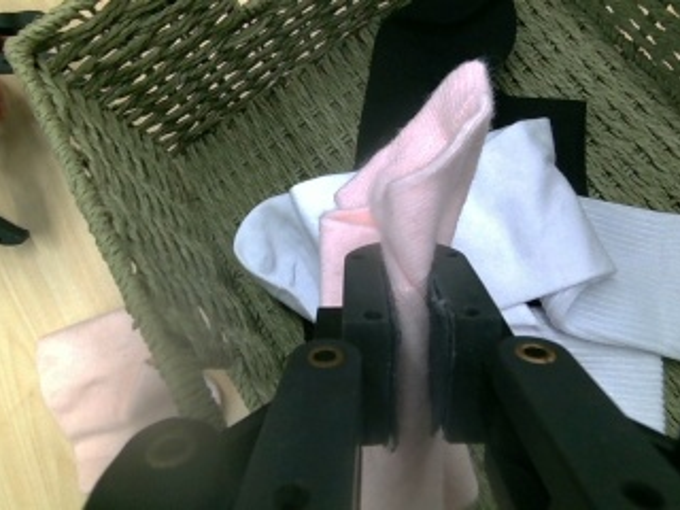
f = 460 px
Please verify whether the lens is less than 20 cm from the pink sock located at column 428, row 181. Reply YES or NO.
YES
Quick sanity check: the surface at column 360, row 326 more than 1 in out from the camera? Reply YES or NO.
YES
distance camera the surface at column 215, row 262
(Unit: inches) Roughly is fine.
Estimated at 10 in.
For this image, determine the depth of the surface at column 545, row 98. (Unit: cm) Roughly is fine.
Its depth is about 23 cm.
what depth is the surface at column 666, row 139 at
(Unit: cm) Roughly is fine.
It's about 23 cm away.
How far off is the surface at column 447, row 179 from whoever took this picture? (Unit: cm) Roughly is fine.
Looks like 9 cm.
